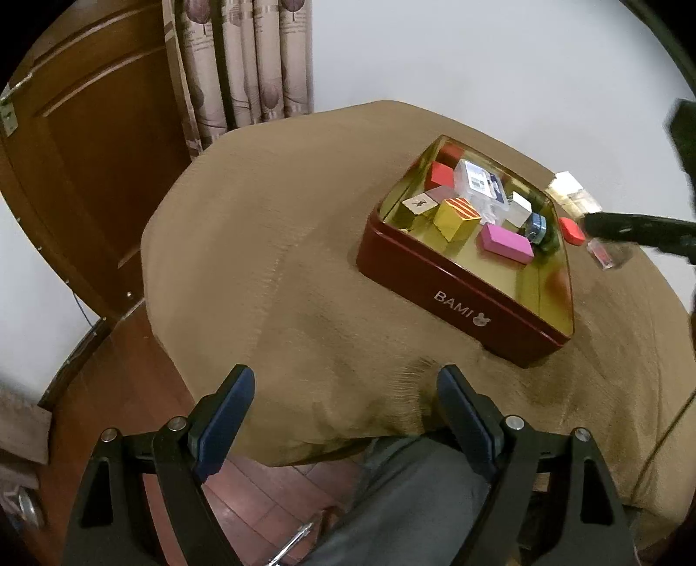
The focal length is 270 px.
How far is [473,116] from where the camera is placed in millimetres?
520

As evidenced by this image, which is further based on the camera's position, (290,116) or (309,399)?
(290,116)

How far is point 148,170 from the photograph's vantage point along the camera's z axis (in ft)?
1.922

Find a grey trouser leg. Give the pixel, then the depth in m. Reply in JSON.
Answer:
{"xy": [404, 500], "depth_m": 0.163}

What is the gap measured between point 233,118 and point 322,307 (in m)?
0.747

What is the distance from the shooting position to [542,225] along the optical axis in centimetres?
25.4

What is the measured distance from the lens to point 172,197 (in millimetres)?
263

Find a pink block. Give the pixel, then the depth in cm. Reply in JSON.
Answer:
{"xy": [506, 243], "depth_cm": 24.2}

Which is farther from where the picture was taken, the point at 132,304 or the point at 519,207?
the point at 132,304

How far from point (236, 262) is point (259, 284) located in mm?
33

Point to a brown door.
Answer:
(87, 174)

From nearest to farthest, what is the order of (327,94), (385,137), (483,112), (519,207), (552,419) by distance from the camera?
(552,419) < (519,207) < (385,137) < (483,112) < (327,94)

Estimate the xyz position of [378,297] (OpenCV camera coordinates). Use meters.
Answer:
(0.024, 0.004, 0.199)

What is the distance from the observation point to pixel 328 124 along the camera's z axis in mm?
389

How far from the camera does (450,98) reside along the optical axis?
0.522m

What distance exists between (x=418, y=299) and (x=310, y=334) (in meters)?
0.082

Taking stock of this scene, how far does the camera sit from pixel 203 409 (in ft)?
0.241

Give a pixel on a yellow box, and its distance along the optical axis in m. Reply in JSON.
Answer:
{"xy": [457, 217], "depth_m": 0.233}

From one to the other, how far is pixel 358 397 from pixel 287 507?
72.4cm

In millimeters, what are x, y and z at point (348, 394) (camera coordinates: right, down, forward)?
(2, 68, 169)

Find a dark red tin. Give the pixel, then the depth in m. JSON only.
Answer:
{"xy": [457, 299], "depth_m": 0.172}

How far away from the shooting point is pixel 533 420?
0.520ft
